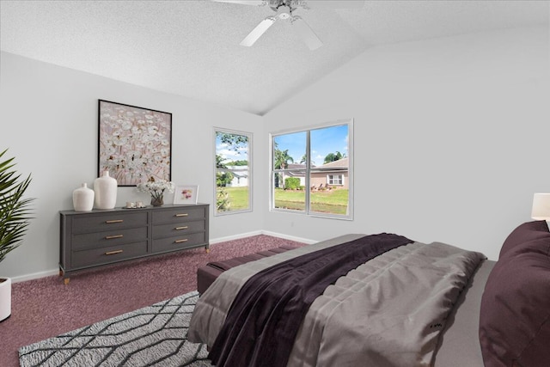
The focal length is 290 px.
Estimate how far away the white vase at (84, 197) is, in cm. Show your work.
Opposite edges: (84, 182), (84, 212)
True size ~ 33.5 cm
Size in the image = 212 - 182 = 30 px
Distance from the camera = focal length * true size / size in the image = 290 * 33.5 / 30 = 323.8 cm
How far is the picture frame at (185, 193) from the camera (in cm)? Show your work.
Opposite edges: (173, 194), (198, 194)
True size ~ 38.2 cm
Size in the image = 198 - 173 = 25 px
Distance from the camera = focal length * true size / size in the image = 290 * 38.2 / 25 = 443.1 cm
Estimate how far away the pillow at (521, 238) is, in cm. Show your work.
Opposite edges: (499, 252), (549, 228)
True size ~ 34.0 cm
Size in the image = sqrt((549 - 499)**2 + (252 - 228)**2) = 55 px
Distance from the camera = focal length * true size / size in the image = 290 * 34.0 / 55 = 179.3 cm
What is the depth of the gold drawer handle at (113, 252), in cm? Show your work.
Opposite edges: (105, 254), (122, 251)
True size ~ 21.5 cm
Size in the image = sqrt((122 - 105)**2 + (254 - 251)**2) = 17 px
Distance from the camera = focal length * true size / size in the image = 290 * 21.5 / 17 = 366.8 cm
